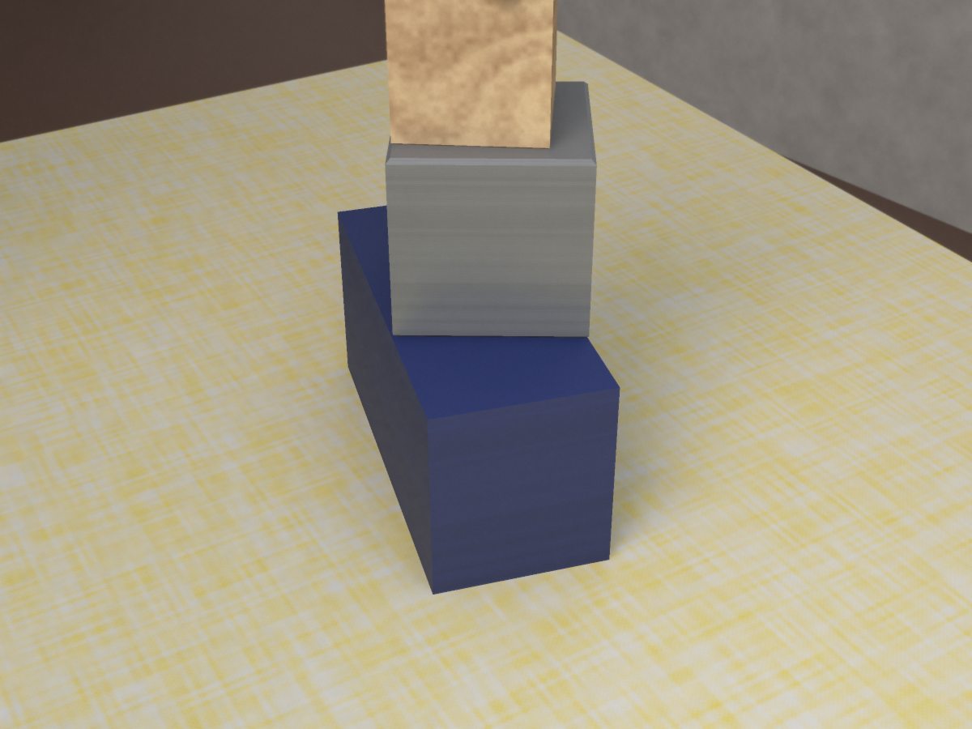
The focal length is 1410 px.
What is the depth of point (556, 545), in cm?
35.0
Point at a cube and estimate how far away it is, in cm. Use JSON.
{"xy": [495, 232], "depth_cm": 32.9}
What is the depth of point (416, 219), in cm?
32.7
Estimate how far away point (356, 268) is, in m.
0.384
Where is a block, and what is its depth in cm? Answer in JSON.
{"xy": [480, 432], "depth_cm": 32.4}
